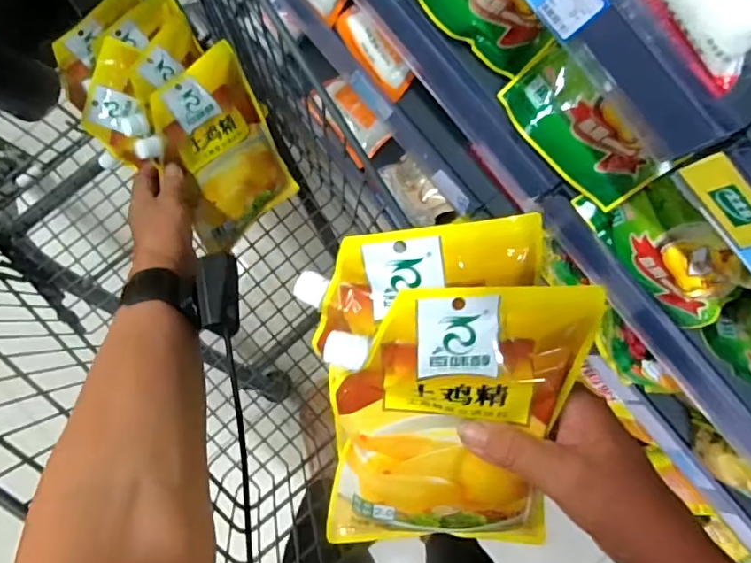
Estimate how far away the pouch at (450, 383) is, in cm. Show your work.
Endpoints: (330, 376), (580, 376)
Actual size ≈ 15.9 cm
Size in pixels = 580 - 330 = 250 px
Focal length ≈ 510 px
Distance from the camera = focal length × actual size / size in pixels = 510 × 15.9 / 250 = 32.4 cm
